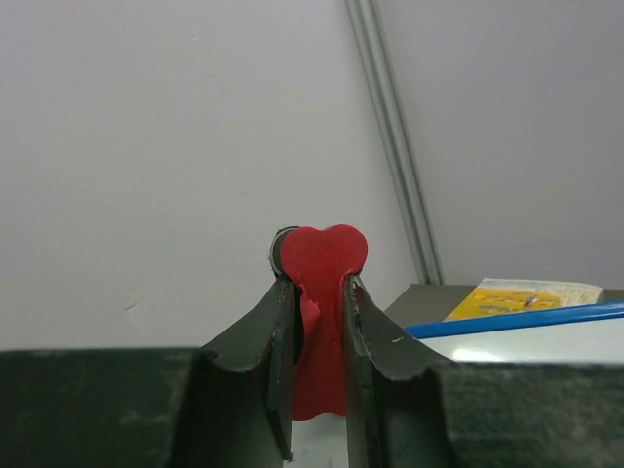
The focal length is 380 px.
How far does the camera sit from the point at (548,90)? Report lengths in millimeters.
The depth is 435 mm.
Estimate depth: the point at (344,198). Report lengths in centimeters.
51 cm, roughly.
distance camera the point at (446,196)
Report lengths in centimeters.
Estimated at 56 cm.
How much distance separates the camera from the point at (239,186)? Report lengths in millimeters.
The depth is 388 mm.
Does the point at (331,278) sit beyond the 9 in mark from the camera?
Nope
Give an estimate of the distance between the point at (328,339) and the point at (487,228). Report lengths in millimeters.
Close to 478 mm.
